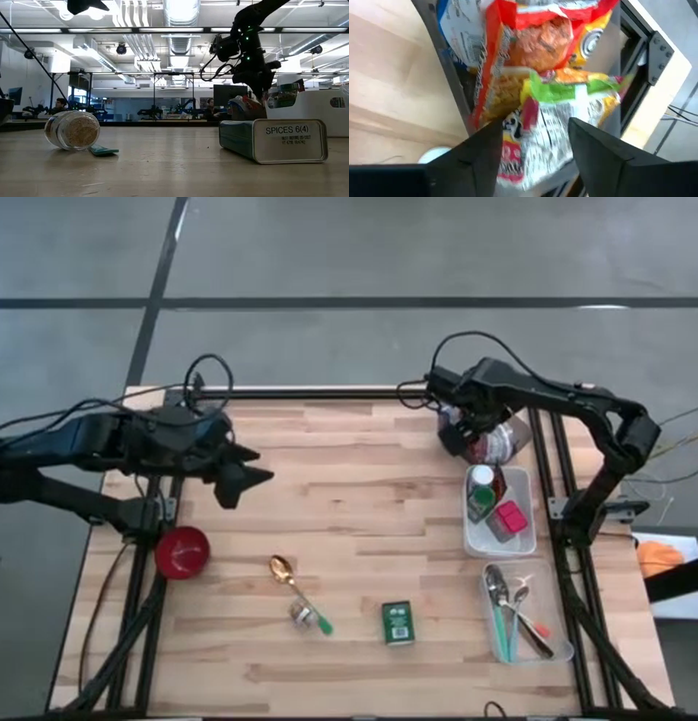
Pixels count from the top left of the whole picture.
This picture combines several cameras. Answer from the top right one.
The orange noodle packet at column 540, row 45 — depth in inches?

~4.1 in

